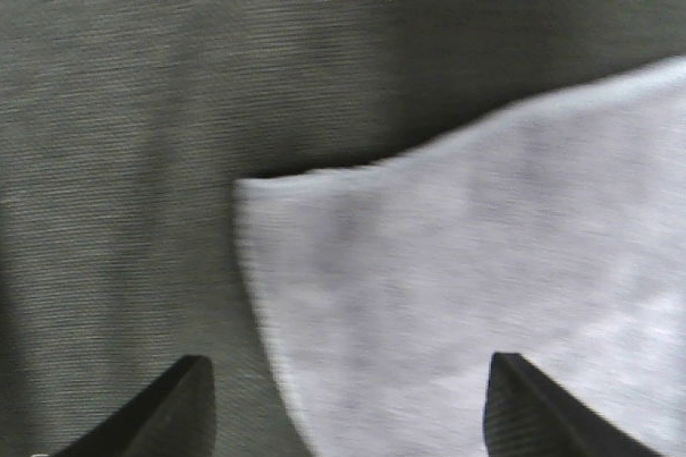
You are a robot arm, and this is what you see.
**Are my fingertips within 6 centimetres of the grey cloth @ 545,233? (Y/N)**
N

